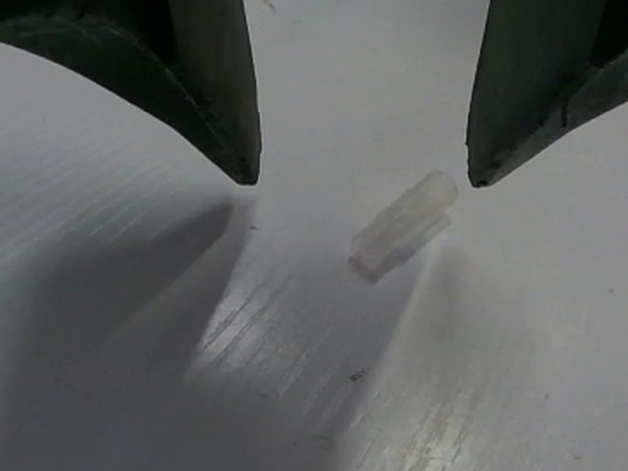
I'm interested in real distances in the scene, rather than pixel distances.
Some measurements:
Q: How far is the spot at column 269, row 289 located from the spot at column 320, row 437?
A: They're about 3.4 cm apart.
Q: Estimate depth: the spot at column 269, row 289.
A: Somewhere near 14.0 cm.
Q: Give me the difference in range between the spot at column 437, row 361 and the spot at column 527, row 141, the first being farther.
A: by 2.5 cm
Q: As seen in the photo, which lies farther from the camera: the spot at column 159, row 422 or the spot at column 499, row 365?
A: Looks like the spot at column 499, row 365.
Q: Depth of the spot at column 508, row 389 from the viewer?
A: Approximately 13.7 cm.
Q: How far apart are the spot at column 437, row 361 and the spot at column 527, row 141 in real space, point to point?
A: About 5.0 cm.
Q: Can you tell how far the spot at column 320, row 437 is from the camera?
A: Approximately 12.0 cm.
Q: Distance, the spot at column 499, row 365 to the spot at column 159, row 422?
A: It's about 7.0 cm.
